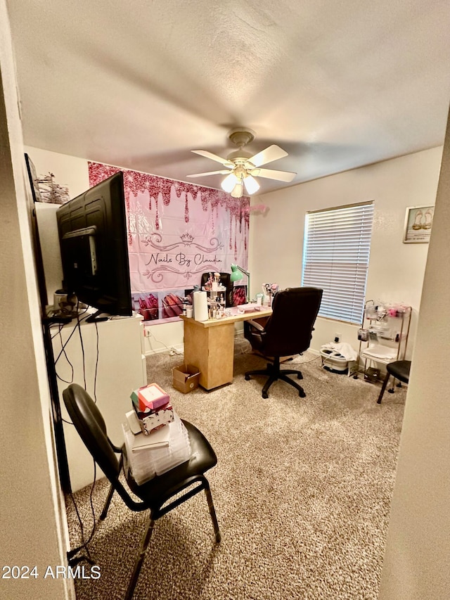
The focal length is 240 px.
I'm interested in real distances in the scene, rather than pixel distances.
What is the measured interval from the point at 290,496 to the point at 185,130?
9.28 feet

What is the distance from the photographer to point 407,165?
251 centimetres

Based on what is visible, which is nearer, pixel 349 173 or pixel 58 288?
pixel 58 288

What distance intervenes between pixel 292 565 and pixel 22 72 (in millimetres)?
3011

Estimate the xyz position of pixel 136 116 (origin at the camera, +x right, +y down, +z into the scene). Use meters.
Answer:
(-0.70, -1.45, 1.86)

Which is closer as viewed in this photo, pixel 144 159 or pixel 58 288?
pixel 58 288

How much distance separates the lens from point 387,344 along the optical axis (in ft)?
9.15

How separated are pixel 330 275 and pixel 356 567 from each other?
292cm

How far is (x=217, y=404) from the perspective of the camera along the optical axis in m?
2.28

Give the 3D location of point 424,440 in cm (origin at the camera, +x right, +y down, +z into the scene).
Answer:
(46, 33, 55)

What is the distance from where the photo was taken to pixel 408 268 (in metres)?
2.60

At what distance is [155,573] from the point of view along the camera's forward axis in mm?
1047

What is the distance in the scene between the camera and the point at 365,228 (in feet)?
9.61

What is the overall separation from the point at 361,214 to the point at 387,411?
2.25 meters

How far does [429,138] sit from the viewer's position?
7.04ft

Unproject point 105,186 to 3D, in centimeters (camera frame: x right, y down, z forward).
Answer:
(-51, -49, 101)

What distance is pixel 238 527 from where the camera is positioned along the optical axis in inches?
48.5

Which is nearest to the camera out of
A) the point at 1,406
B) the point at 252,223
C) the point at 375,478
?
the point at 1,406

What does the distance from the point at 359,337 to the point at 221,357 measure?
1.70 metres

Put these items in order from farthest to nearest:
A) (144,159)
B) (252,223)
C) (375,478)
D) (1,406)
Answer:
(252,223), (144,159), (375,478), (1,406)

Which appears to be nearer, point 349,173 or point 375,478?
point 375,478

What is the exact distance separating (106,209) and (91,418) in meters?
0.86

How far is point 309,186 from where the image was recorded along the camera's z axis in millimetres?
3410
